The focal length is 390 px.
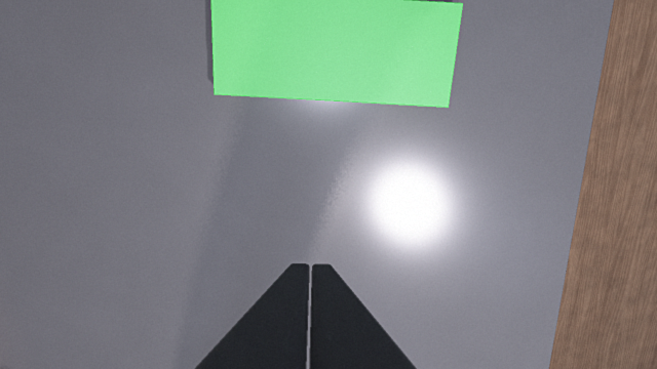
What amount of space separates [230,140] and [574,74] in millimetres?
329

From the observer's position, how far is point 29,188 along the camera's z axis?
15.44 inches

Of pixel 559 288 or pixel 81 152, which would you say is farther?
pixel 559 288

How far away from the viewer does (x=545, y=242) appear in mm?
412

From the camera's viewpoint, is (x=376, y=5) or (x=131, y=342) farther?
(x=131, y=342)

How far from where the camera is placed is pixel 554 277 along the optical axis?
0.424 meters

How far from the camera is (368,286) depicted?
1.400ft

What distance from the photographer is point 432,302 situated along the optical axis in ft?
1.421

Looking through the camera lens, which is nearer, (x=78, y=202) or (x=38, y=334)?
(x=78, y=202)

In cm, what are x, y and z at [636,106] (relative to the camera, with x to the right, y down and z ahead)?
(97.9, -24.9, 123.7)

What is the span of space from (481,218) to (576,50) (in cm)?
17.8

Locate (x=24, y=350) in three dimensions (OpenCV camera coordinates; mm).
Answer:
(-351, 191, 449)

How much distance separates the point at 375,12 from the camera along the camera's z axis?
0.321 m

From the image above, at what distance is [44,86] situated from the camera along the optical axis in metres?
0.363

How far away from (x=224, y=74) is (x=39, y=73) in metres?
0.179

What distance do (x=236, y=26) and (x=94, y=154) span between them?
19.3 centimetres

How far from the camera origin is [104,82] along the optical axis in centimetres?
36.2
